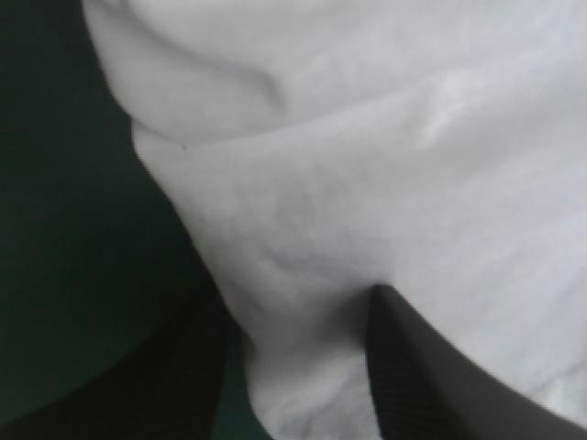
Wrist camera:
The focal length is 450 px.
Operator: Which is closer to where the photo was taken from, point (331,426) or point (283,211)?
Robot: point (283,211)
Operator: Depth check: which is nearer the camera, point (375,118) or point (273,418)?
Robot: point (375,118)
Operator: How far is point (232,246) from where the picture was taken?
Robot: ~10.7 cm
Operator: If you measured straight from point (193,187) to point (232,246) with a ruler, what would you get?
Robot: ~1.7 cm
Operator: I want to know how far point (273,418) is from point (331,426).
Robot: ~1.9 cm
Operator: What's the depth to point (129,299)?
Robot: ~11.6 cm
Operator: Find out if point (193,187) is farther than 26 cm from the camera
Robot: no
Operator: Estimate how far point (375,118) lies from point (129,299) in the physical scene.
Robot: ~7.6 cm
